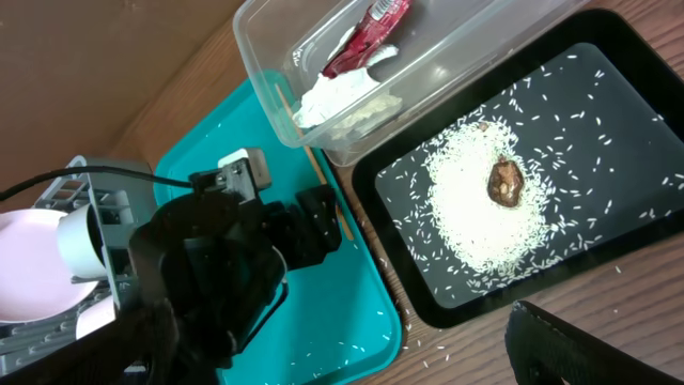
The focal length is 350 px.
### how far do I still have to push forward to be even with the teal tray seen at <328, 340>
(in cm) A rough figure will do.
23

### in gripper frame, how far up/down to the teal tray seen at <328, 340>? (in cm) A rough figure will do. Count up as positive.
-26

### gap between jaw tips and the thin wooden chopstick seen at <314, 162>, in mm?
347

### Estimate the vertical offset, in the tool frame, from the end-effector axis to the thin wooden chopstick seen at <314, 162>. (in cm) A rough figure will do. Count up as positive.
-8

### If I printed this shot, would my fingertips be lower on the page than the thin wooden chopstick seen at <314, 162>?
yes

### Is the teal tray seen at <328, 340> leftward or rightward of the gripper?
left

